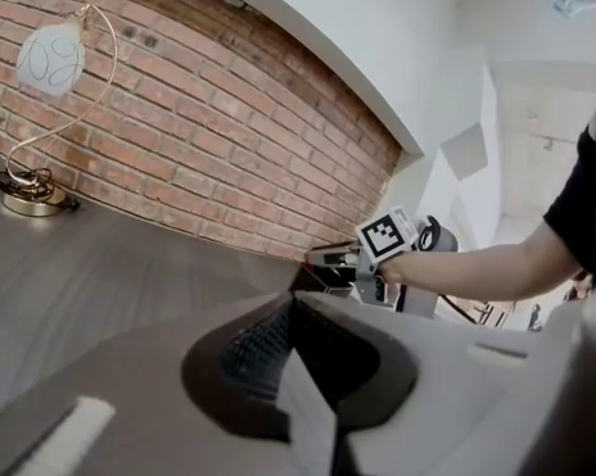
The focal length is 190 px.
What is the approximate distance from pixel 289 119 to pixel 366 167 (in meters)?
0.412

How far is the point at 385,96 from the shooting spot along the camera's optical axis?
0.516 metres

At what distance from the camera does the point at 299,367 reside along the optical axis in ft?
0.965

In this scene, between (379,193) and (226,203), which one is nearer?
(226,203)

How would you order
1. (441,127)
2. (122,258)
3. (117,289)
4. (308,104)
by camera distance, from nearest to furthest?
(117,289), (122,258), (308,104), (441,127)

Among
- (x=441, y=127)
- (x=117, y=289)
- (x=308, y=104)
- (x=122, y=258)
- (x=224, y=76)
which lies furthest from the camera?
(x=441, y=127)

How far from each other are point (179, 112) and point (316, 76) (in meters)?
0.452

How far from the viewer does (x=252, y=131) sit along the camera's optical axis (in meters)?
0.487

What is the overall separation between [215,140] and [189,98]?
0.437 ft

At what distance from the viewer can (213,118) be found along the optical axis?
42.1 centimetres

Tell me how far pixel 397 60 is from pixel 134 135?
89.3 cm

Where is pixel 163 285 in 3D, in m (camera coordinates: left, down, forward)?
(0.230, 0.091, 0.297)

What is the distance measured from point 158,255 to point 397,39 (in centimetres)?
103.3

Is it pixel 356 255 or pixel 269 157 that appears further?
pixel 269 157

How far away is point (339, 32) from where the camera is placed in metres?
0.349

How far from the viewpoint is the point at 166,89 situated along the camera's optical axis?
32.8cm

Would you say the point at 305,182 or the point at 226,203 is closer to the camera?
the point at 226,203

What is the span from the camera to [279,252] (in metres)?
0.709

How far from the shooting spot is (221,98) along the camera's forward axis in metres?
0.406

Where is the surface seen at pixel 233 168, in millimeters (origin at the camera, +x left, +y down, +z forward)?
(185, -194, 506)

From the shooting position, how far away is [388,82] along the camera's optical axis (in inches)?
19.70

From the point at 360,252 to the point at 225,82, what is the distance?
0.530 meters

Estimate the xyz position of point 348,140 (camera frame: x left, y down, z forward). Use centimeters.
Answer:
(-20.1, -36.8, 67.0)
